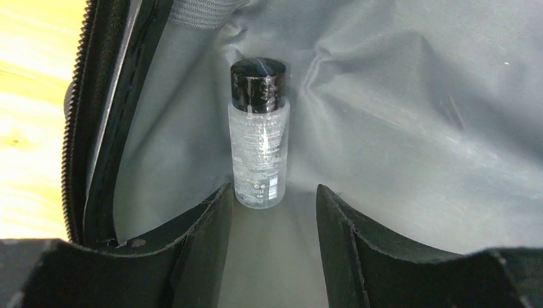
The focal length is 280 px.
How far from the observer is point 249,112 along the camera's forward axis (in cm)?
15.0

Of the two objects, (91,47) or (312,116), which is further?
(312,116)

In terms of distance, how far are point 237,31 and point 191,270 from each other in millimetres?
132

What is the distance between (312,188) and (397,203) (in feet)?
0.20

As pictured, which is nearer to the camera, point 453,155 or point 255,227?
point 453,155

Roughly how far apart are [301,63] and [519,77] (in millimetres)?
141

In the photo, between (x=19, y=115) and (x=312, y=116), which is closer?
(x=312, y=116)

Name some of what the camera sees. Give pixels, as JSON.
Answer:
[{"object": "small clear bottle", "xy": [258, 147]}]

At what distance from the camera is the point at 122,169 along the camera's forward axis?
0.12 meters

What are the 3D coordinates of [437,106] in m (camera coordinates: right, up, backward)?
(0.103, 0.032, -0.176)

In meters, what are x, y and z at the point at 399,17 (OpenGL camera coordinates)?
(0.076, 0.086, -0.169)

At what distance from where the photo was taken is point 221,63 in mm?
160

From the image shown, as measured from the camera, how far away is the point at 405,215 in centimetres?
20.4

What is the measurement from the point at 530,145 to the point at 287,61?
0.17 metres

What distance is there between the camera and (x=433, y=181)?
0.19m

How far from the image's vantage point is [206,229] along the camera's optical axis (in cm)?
9.0

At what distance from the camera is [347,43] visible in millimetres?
167

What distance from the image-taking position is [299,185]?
0.686ft
